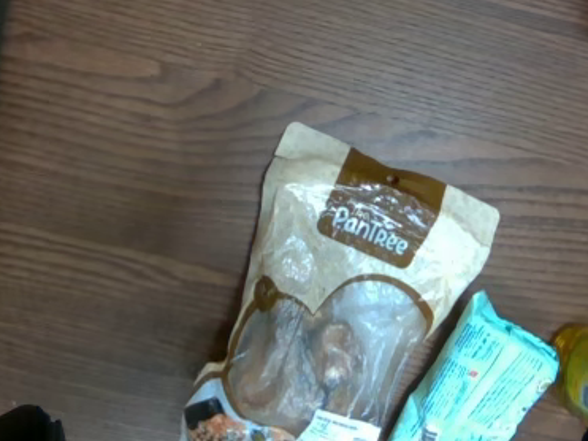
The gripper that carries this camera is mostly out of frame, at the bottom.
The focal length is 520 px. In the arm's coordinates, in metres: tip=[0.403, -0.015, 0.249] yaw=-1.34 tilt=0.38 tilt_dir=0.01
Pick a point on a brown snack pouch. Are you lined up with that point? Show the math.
Brown snack pouch: at (374, 237)
Where the gripper would land: (270, 279)
Offset right in the image ≈ 0.068 m
Offset up in the image ≈ 0.026 m
Image right, in the arm's axes = (cos(yaw), sin(yaw)) = (cos(-1.34), sin(-1.34)) = (0.229, -0.973)
Image up, in the arm's axes = (-sin(yaw), cos(yaw)) = (0.973, 0.229)
Move = offset right × image right + offset up × image up = 0.068 × (0.229, -0.973) + 0.026 × (0.973, 0.229) = (0.041, -0.060) m
Goal = tip + move = (0.403, -0.015) + (0.041, -0.060) = (0.444, -0.075) m
Distance to move = √(0.041² + (-0.060)²) = 0.073 m
Lined up (within 0.02 m)? 0.073 ≥ 0.02, so no
